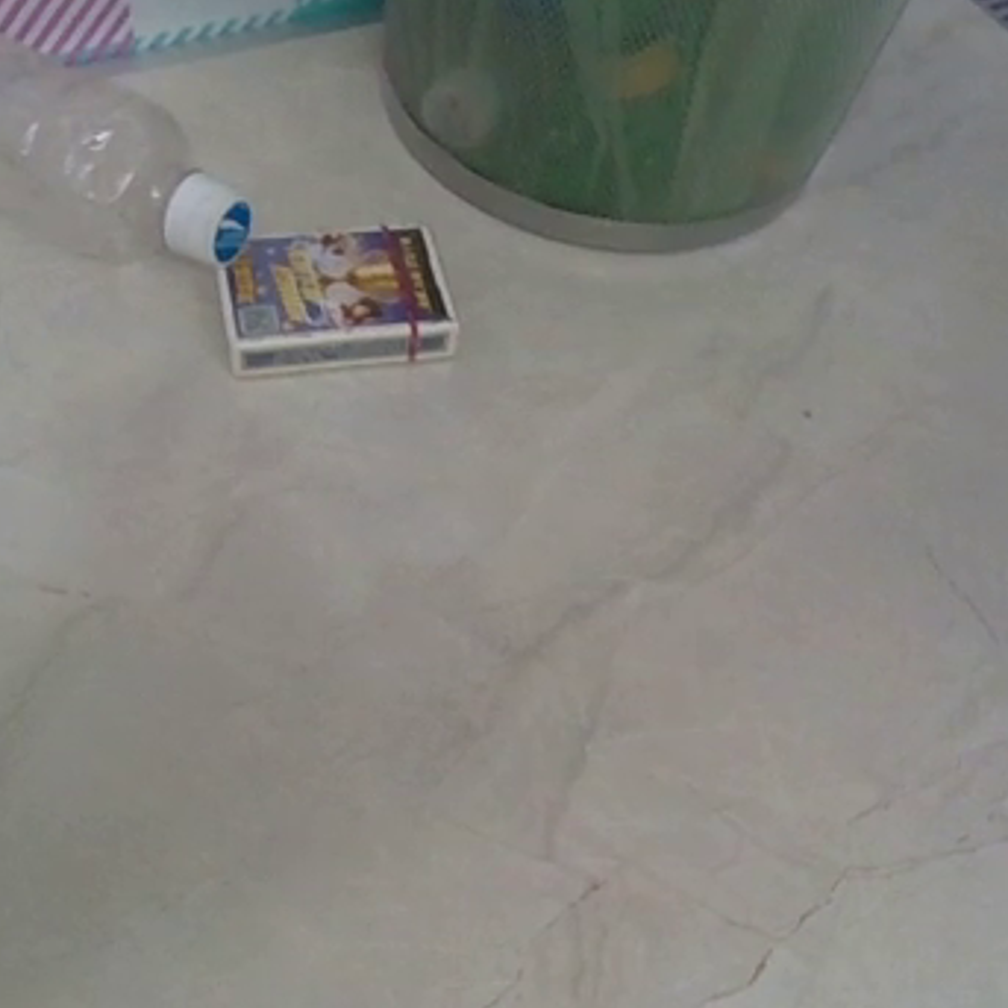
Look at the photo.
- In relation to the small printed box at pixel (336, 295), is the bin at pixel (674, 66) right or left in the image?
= right
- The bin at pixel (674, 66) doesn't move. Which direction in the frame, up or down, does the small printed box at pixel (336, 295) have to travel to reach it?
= up
